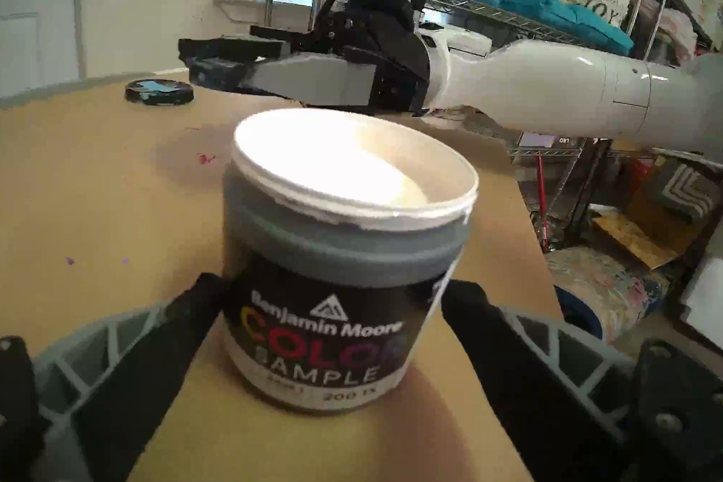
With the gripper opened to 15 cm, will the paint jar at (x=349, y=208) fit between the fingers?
Yes.
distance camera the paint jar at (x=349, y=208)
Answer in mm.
74 mm.
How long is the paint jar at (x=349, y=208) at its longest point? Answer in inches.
3.9 in.
